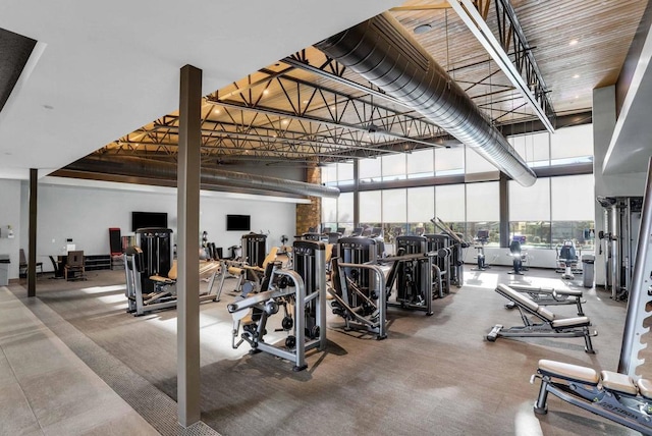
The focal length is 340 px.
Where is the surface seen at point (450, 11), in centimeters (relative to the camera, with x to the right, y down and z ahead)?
(170, -281, 463)

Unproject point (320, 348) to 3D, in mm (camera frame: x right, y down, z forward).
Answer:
(-65, 1524, 3959)

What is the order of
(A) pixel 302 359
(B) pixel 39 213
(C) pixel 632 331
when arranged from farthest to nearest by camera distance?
(B) pixel 39 213 → (A) pixel 302 359 → (C) pixel 632 331

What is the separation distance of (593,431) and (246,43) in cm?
364

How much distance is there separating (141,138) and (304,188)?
244 inches

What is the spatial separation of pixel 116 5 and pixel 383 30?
2.10 meters

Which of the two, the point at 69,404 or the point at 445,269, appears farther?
the point at 445,269

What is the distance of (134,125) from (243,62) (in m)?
2.46

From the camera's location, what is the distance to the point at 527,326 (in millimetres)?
4375

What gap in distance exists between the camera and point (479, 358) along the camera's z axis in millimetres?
3768

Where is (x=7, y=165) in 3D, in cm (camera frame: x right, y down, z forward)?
(-637, -105, 681)

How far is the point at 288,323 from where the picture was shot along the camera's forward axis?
3938mm

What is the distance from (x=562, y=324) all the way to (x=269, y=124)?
884 cm

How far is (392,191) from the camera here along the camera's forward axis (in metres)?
14.6

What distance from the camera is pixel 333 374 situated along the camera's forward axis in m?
3.32

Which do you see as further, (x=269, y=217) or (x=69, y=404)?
(x=269, y=217)

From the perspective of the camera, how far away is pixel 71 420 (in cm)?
258

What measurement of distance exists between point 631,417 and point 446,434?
1.28 metres

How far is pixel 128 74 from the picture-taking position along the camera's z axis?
9.07 feet

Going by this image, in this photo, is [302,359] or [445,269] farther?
[445,269]

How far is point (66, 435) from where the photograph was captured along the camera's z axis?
2406mm

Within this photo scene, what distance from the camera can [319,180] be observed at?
56.6 ft

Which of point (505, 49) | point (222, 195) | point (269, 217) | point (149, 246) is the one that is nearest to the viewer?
point (505, 49)
